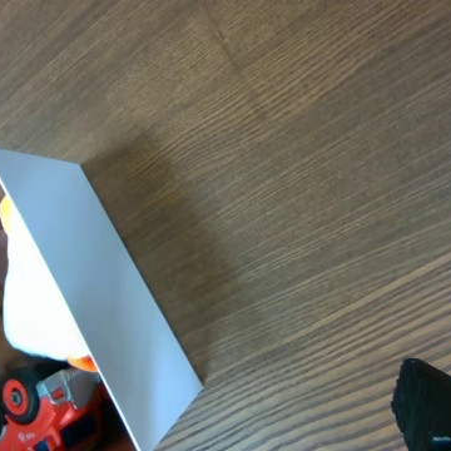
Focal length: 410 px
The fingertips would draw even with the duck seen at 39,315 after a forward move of 12.8 cm.
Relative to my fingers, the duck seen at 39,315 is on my left.
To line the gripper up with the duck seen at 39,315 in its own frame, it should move 10.1 cm left and 8.1 cm down.
